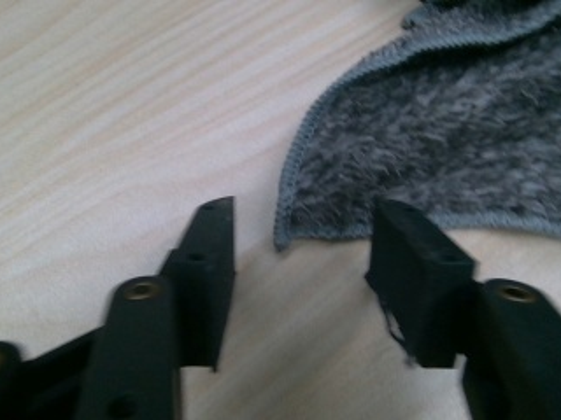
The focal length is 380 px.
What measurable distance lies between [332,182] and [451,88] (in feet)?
0.203

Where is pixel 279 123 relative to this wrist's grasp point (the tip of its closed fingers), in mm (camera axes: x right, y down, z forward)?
(-7, -38, 19)

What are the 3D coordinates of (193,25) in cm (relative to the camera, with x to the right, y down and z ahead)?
(-3.5, -7.4, 15.1)

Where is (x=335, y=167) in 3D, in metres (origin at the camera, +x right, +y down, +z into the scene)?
(0.015, -0.012, 0.103)

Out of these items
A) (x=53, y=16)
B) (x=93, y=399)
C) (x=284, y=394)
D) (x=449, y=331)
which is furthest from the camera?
(x=53, y=16)

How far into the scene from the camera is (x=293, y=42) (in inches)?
5.79

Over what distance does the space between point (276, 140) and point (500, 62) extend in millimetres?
82

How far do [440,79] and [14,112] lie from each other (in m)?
0.151

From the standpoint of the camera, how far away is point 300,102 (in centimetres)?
13.6

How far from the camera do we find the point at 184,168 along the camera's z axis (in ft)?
0.415

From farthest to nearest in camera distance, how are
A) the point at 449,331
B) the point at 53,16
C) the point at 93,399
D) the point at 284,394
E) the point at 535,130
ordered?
the point at 53,16, the point at 535,130, the point at 284,394, the point at 449,331, the point at 93,399

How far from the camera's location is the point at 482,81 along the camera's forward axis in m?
0.129

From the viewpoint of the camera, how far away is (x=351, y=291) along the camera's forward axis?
0.111m

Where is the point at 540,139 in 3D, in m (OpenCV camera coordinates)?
(0.085, -0.023, 0.126)

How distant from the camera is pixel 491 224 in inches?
4.57

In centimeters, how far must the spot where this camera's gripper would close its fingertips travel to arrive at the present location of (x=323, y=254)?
0.9

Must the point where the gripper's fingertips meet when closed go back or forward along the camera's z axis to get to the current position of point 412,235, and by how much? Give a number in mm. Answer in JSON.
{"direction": "back", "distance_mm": 36}

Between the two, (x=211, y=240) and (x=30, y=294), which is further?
(x=30, y=294)

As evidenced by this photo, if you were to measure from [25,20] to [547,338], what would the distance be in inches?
7.81

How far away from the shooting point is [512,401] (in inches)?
2.13

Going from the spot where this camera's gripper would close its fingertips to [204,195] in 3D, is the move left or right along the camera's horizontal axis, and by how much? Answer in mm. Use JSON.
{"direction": "left", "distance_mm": 32}

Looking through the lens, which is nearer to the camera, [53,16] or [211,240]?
[211,240]

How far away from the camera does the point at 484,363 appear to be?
0.065 meters

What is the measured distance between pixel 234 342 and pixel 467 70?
0.385 feet

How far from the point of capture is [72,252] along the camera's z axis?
116 mm

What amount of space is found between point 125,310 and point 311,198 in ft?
0.190
